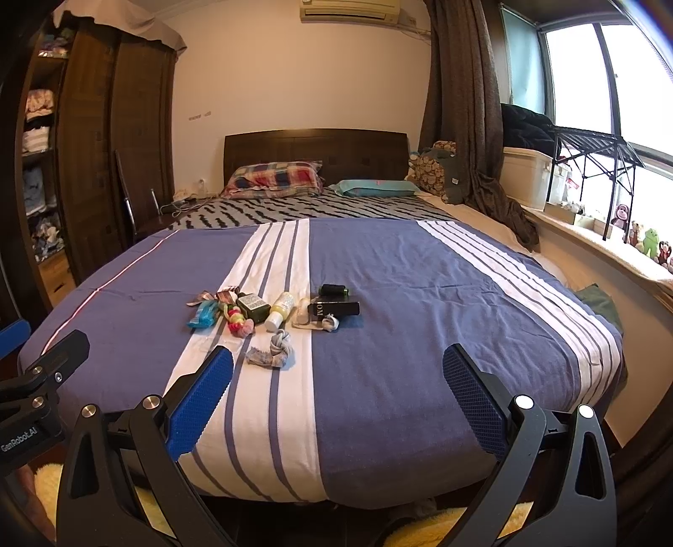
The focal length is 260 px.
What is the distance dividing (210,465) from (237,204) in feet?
4.827

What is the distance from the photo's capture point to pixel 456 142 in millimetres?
1423

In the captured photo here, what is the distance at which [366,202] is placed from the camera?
4.777ft

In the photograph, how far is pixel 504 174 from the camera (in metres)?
1.198

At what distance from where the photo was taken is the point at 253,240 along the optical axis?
0.816 meters

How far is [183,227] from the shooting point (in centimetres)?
102.6

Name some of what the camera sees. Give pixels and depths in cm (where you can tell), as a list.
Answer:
- white bin (530,177): 99.2 cm
- sock (274,351): 33.0 cm
- fluffy rug (433,529)

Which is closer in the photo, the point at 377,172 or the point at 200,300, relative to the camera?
the point at 200,300

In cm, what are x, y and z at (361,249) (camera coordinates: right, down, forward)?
(7.4, -7.9, 72.5)

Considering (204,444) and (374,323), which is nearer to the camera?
(204,444)

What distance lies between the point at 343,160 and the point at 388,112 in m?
0.574

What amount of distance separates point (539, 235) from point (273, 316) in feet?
4.029

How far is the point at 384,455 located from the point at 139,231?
1802mm

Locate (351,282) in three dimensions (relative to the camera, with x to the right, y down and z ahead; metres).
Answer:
(0.034, 0.011, 0.543)

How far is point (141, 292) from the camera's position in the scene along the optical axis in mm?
498

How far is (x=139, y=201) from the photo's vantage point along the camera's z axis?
1382 mm

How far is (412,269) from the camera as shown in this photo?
61.5 centimetres

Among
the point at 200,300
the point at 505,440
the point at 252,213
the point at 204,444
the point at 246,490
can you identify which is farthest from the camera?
the point at 252,213
